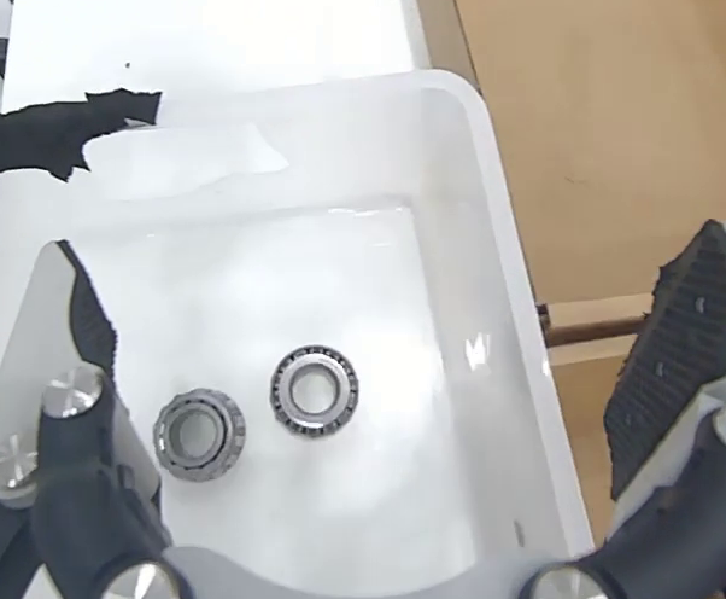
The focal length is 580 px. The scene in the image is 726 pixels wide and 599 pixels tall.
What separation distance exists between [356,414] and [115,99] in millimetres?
163

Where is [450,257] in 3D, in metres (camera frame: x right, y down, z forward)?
(0.038, -0.020, 0.261)

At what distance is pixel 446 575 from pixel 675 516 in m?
0.201

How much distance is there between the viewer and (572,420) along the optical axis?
24.8cm

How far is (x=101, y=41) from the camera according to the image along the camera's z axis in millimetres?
305

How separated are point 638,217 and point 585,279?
0.149ft

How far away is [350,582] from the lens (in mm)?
255

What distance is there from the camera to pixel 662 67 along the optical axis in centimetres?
30.2

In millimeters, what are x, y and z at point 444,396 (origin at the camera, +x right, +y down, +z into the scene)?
(35, 43, 270)

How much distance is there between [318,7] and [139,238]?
0.163m

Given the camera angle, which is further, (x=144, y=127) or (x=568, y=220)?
(x=568, y=220)

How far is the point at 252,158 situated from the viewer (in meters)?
0.230

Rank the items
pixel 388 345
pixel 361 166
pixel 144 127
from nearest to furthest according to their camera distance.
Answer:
pixel 144 127 → pixel 361 166 → pixel 388 345

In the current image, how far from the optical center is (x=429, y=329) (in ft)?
0.906

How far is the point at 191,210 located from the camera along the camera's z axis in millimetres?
270

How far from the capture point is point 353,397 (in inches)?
10.12

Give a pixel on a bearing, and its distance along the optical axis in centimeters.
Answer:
(198,437), 26.0 centimeters

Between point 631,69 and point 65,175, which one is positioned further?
point 631,69
